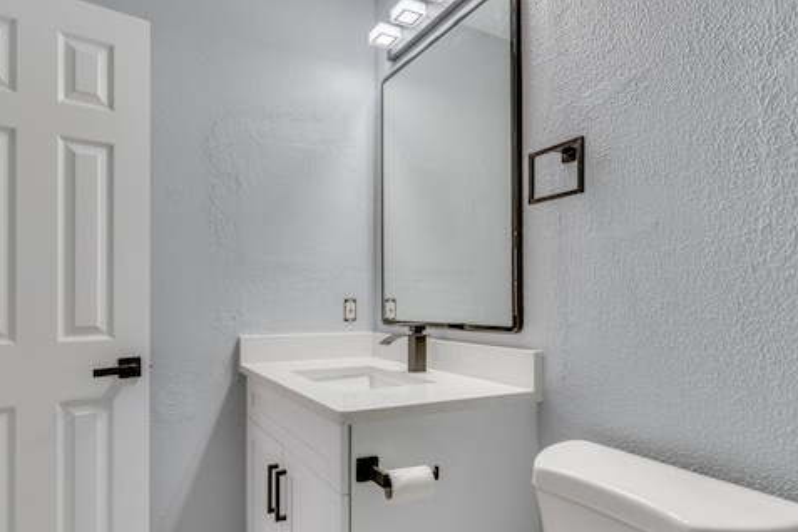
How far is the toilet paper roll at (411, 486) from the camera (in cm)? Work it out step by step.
Opposite edges: (387, 490), (436, 483)
Real size ≈ 10.7 cm
Size in pixels = √((436 - 387)² + (490 - 483)²) = 49 px
Focal length ≈ 490 px
Depth = focal length · real size / size in pixels = 490 · 10.7 / 49 = 107.0 cm
